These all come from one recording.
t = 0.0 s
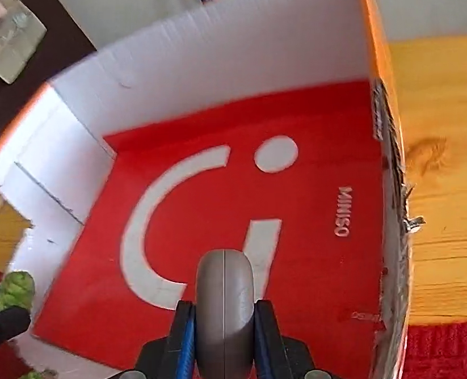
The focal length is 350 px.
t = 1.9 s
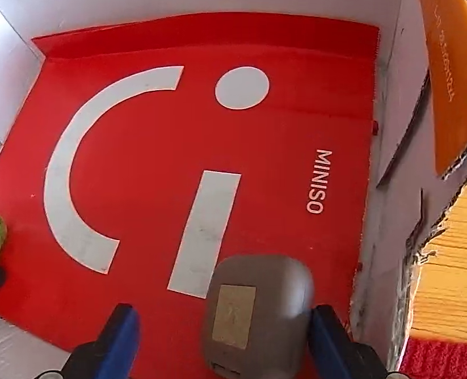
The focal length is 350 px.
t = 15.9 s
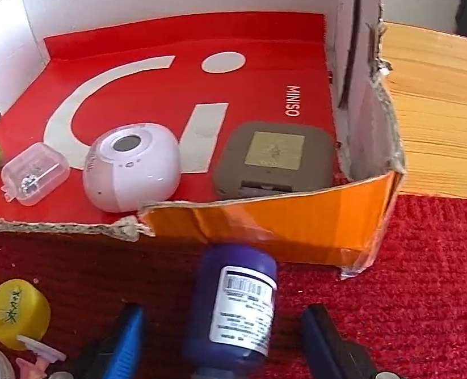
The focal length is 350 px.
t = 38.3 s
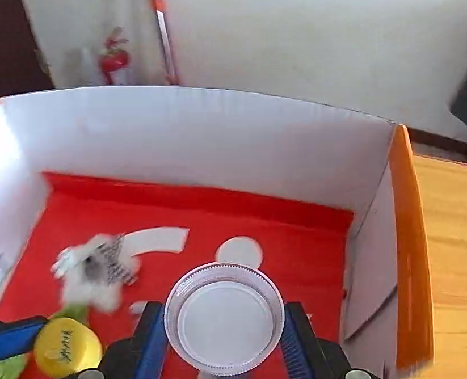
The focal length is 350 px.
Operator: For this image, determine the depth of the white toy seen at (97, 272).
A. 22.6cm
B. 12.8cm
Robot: A
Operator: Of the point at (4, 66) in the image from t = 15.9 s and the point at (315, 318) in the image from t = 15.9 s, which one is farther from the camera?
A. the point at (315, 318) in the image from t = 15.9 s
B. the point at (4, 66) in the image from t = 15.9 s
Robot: B
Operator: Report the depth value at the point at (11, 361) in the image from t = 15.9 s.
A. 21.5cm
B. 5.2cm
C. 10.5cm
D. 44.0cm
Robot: C
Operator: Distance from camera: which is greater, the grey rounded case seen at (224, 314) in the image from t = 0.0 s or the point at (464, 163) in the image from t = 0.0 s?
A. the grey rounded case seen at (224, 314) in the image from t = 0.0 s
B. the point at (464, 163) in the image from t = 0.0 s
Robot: B
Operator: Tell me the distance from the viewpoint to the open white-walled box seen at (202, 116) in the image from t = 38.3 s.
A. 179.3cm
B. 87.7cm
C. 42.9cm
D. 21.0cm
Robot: D
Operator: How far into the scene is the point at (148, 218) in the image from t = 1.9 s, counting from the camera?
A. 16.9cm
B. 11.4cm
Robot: A
